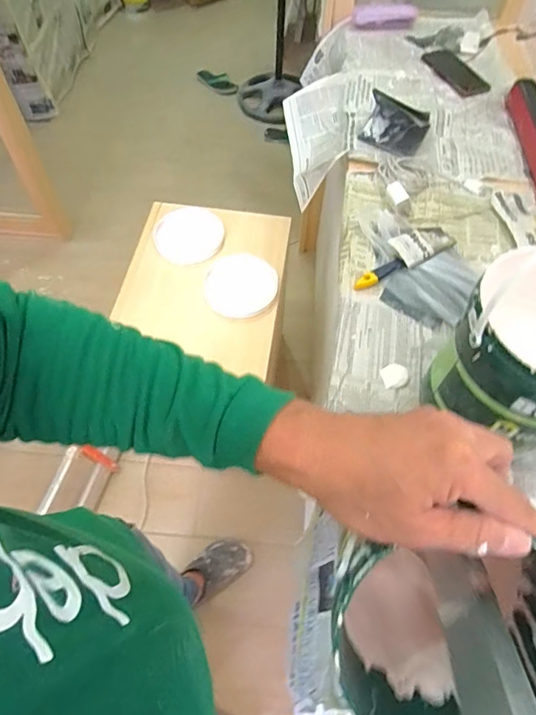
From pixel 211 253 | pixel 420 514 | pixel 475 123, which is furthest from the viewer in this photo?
pixel 211 253

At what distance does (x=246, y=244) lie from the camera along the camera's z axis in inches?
46.80

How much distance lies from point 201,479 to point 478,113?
118.9 centimetres

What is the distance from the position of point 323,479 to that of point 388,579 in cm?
28.3

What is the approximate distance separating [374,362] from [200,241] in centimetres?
68.6

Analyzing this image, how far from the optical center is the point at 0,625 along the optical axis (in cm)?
19.8

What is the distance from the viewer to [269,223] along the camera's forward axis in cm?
120.3

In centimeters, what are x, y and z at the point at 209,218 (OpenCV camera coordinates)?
(-15.2, -36.0, 120.5)

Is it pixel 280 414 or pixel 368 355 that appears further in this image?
pixel 368 355

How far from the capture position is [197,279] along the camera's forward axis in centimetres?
109.8

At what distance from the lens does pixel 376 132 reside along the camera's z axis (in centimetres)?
91.9

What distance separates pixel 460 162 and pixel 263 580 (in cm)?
115.2

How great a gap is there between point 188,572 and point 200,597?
7.0 cm

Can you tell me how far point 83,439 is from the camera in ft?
1.066

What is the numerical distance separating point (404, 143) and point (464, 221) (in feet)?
0.722

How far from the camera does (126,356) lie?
298 millimetres

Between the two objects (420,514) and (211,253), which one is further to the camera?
(211,253)

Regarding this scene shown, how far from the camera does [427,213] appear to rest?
816 mm

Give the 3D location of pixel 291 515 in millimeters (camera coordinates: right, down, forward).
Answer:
(67, 455, 1343)

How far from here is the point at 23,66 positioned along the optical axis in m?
2.252

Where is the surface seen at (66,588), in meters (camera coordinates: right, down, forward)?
(-0.117, 0.134, 0.271)

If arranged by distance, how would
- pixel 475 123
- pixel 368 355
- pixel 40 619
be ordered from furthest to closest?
pixel 475 123 → pixel 368 355 → pixel 40 619

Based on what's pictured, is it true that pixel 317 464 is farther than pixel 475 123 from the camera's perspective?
No
